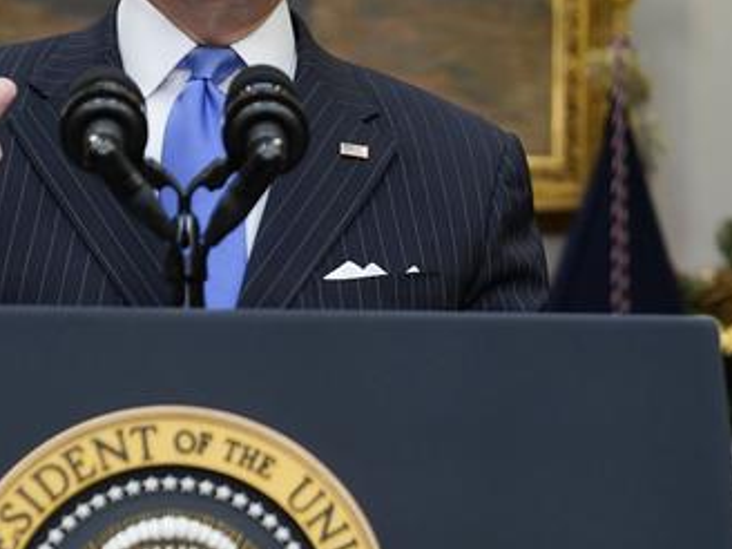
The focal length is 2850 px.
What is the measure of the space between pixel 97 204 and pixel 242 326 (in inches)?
20.3

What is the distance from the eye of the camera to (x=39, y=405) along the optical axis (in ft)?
5.34

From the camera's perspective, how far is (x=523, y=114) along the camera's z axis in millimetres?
6958

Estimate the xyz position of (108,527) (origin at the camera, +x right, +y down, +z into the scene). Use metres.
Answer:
(-0.14, 0.14, 1.60)

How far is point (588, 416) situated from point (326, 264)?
1.58ft

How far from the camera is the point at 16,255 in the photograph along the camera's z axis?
213 centimetres

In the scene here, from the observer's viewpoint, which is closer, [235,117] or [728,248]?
[235,117]

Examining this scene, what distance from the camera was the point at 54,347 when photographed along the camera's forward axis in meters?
1.64

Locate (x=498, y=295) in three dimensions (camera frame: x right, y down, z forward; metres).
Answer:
(0.11, 0.02, 2.30)

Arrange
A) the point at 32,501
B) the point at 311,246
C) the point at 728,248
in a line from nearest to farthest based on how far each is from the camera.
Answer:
the point at 32,501 → the point at 311,246 → the point at 728,248

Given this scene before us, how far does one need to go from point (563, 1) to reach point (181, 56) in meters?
4.76

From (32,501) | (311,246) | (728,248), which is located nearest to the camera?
(32,501)

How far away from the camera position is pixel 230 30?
2.32 meters

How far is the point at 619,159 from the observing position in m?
6.67

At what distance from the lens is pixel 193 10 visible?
232 cm

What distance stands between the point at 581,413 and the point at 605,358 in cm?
4

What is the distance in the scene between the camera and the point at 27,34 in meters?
6.74

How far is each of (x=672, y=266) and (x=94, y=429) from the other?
5120 millimetres

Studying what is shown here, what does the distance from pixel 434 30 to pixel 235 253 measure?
490cm

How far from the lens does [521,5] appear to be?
7.03 meters

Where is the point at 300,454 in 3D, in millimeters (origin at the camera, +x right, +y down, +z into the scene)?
(-37, 102, 1616)

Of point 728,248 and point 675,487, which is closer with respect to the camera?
point 675,487
